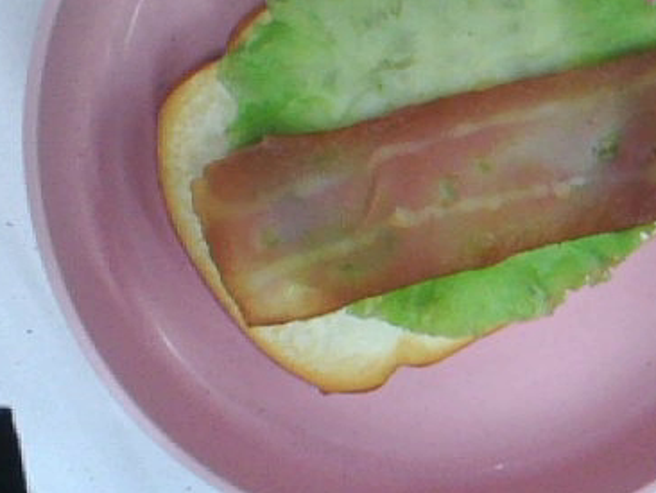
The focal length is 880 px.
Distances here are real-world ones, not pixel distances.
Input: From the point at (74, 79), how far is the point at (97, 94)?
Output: 0.8 centimetres
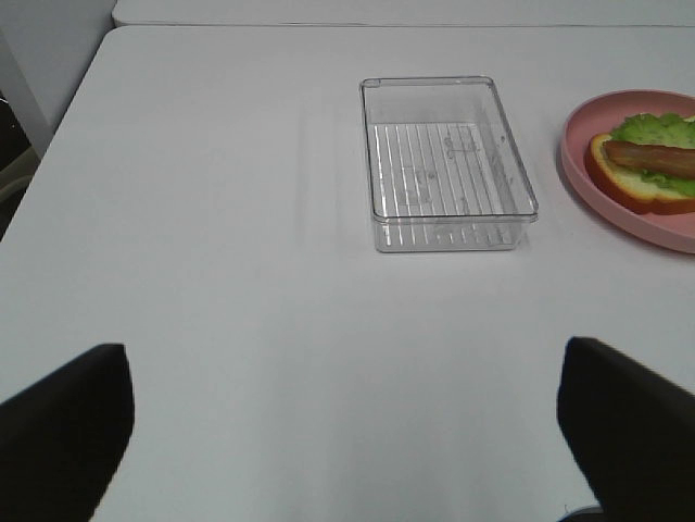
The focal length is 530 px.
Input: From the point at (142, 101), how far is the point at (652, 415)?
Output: 59.3 centimetres
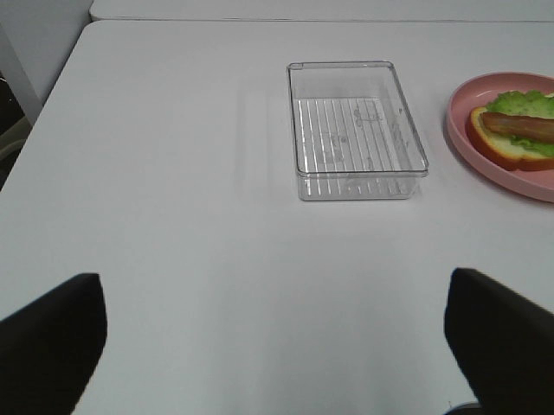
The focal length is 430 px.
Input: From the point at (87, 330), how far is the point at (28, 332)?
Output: 2.5 centimetres
